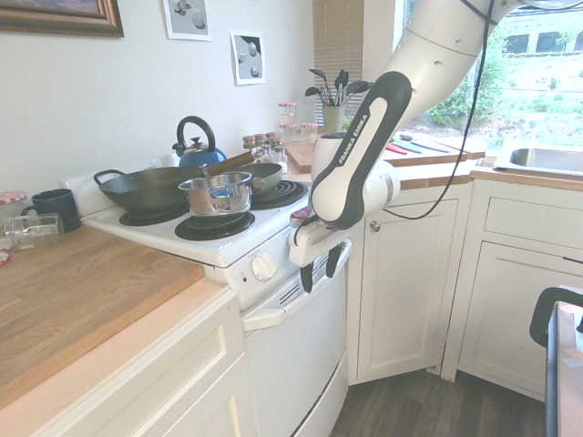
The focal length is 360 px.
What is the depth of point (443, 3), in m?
0.45
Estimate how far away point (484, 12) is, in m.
0.45
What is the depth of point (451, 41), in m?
0.46
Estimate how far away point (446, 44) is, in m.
0.47
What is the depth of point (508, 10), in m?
0.45
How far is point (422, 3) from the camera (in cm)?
47.5
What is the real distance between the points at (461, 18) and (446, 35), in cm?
2.3
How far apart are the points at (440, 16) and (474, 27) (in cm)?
4.4
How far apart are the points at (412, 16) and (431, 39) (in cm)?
5.2
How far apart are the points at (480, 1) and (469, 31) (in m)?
0.03
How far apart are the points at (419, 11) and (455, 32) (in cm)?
5.8
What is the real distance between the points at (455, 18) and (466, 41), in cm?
3.3
